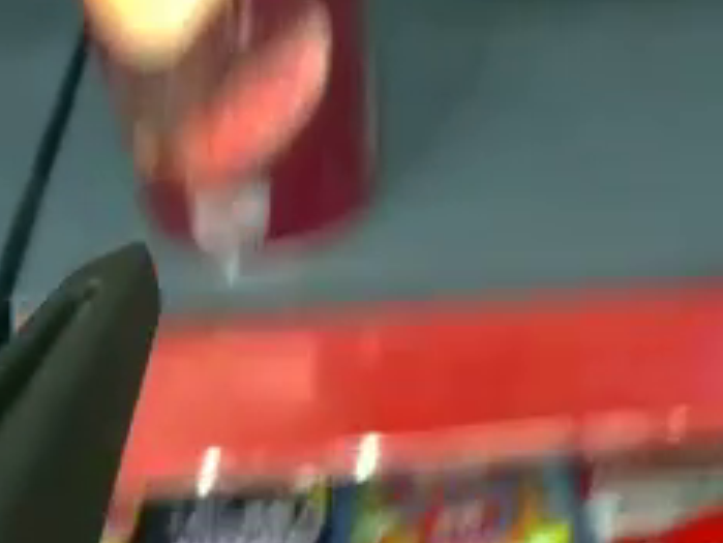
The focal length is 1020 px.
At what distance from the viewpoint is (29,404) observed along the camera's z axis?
0.321 feet

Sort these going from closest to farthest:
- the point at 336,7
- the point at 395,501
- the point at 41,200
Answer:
the point at 336,7
the point at 41,200
the point at 395,501

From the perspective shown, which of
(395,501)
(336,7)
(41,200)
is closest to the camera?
(336,7)

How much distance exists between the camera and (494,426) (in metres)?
0.256

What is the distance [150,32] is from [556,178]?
0.387 feet

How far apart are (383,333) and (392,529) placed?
0.407 m

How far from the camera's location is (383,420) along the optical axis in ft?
0.841

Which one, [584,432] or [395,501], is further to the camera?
[395,501]

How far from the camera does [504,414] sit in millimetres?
255

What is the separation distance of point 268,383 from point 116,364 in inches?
5.61

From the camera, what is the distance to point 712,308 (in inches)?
9.70

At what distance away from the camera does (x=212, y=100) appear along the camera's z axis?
0.236m

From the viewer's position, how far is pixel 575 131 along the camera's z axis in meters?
0.302

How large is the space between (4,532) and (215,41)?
159mm

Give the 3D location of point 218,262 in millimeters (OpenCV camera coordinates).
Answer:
(-36, -2, 267)

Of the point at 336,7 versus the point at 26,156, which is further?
the point at 26,156

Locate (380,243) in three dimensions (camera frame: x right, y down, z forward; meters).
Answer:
(0.006, -0.007, 0.269)

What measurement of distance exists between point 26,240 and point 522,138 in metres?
0.142

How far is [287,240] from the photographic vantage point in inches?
10.32

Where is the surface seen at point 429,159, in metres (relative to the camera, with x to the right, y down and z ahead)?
(0.021, -0.032, 0.296)

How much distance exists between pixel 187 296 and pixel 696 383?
131 millimetres

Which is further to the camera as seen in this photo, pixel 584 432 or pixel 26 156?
pixel 26 156

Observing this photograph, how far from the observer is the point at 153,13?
0.225 meters
